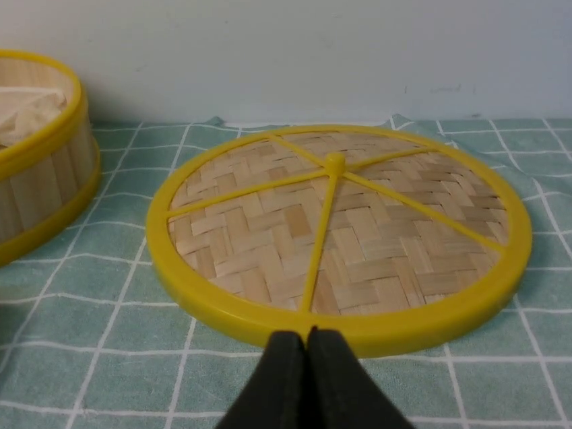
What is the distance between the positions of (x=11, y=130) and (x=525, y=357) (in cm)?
45.8

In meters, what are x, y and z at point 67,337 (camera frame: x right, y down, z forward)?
(-0.121, 0.068, 0.335)

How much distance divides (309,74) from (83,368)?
1.138ft

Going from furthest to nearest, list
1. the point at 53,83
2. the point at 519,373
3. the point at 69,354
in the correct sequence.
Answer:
the point at 53,83
the point at 69,354
the point at 519,373

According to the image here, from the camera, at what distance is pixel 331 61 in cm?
55.5

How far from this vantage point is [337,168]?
0.420 m

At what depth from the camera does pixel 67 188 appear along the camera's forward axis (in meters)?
0.429

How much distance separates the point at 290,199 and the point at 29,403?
7.74 inches

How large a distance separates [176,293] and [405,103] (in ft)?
1.066

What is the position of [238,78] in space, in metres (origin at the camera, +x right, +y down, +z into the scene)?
(-0.044, -0.126, 0.564)

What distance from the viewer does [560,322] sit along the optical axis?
344mm

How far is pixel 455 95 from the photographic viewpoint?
1.889 ft

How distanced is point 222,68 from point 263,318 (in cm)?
30.8

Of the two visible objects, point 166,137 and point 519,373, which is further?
point 166,137

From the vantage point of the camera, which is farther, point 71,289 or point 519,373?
point 71,289

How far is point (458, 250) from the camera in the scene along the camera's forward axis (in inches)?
14.42

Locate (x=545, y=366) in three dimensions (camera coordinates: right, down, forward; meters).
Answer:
(0.043, 0.025, 0.103)

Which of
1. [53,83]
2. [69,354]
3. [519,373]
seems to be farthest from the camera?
[53,83]

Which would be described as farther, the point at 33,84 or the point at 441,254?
the point at 33,84

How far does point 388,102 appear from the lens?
57.9 cm

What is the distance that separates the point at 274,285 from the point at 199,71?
0.952 ft

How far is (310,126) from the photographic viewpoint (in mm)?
537

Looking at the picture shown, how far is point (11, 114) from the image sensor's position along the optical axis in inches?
19.55
